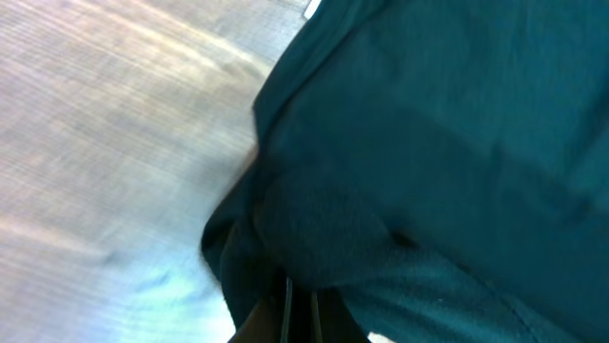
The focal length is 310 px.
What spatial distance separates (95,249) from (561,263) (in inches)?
13.49

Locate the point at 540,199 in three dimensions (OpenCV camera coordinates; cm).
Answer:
(17.5, 2.0, 22.9)

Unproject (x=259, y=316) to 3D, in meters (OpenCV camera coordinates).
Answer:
(-0.010, 0.029, 0.063)

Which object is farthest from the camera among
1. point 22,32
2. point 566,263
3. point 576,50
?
point 566,263

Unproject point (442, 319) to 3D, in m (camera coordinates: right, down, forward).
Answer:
(0.099, 0.106, 0.222)

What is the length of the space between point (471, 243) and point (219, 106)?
0.673 ft

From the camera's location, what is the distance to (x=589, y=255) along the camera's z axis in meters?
0.239

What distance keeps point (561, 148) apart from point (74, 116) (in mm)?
338

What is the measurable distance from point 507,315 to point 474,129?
14.7 centimetres

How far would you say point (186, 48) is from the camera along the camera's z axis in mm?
197

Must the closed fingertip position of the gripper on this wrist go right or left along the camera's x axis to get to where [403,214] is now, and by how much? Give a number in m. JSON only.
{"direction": "right", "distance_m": 0.070}

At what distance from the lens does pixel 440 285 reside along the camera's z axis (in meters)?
0.222

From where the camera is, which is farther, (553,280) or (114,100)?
(553,280)

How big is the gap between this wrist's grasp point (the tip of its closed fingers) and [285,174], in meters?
0.113

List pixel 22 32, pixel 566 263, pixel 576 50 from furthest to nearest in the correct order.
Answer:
1. pixel 566 263
2. pixel 576 50
3. pixel 22 32

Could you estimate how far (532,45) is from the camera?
0.690ft

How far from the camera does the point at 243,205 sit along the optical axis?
21.0 cm

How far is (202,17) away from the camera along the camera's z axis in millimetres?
195

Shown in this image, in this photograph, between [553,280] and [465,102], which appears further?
[553,280]

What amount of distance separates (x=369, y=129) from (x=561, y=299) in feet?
0.680

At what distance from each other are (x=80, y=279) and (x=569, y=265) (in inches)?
14.19

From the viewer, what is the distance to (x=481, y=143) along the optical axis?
8.59 inches

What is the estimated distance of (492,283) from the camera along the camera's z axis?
0.235 m

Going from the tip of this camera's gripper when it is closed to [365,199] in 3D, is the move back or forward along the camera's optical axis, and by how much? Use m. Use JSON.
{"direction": "forward", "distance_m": 0.118}

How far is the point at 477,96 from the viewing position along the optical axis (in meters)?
0.212

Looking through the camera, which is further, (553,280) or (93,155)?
(553,280)

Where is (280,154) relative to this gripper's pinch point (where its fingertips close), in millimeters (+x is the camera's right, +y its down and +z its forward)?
(-16, -45, 108)
